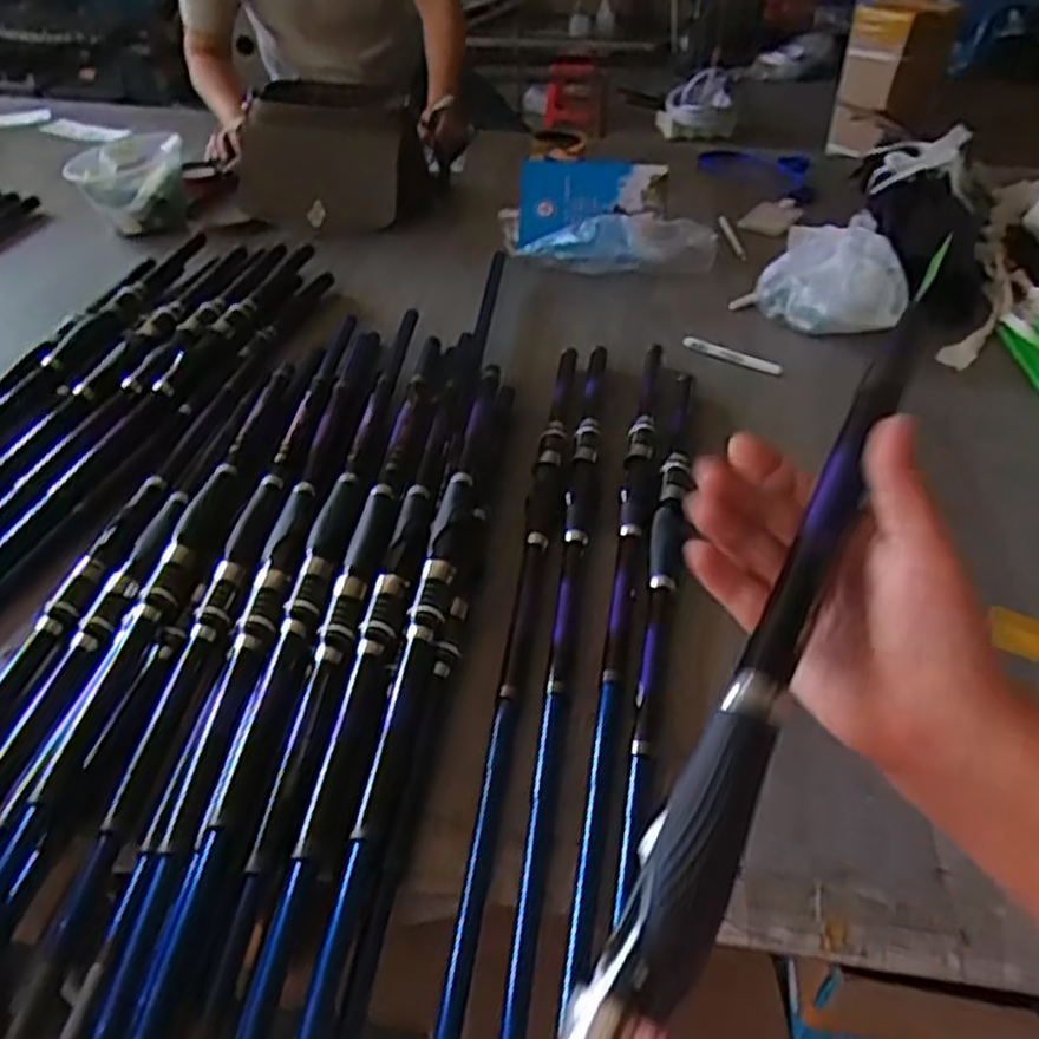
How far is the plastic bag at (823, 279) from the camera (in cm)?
112.1
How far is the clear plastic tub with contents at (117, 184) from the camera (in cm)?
128.9
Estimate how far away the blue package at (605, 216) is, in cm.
123.4
